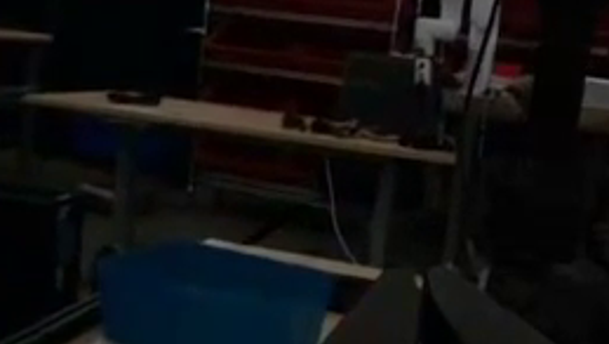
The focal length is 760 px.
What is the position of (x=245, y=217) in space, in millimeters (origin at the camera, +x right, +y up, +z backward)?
(-312, -249, -4149)

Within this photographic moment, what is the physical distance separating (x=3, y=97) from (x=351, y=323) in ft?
13.259

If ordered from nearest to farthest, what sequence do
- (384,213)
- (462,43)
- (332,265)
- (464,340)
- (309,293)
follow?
1. (464,340)
2. (309,293)
3. (332,265)
4. (462,43)
5. (384,213)

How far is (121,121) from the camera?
10.264ft

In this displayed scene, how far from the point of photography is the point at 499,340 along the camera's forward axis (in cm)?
8.0

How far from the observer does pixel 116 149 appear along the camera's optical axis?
362.3cm

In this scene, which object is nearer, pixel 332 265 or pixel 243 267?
pixel 243 267

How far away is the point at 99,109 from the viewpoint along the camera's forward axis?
314.7 centimetres

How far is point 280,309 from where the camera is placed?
1.997 feet

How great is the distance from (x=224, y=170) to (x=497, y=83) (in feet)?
5.799

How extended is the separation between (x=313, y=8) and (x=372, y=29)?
12.85 inches

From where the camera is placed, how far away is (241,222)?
4.019 meters

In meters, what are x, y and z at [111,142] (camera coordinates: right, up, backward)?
(-0.943, 0.144, -3.815)

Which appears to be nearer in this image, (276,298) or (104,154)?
(276,298)

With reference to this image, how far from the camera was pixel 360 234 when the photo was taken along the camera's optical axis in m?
3.342

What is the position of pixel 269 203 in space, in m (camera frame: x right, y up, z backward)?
(-0.188, -0.175, -4.217)

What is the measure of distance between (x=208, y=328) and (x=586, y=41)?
16.67 inches

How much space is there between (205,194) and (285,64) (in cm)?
86.9

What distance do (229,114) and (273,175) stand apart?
0.766 meters

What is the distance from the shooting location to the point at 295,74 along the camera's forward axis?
3.919m

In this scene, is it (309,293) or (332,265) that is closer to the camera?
(309,293)

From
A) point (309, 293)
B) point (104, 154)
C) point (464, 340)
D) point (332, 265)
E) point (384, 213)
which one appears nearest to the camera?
point (464, 340)

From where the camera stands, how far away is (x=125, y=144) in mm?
3530
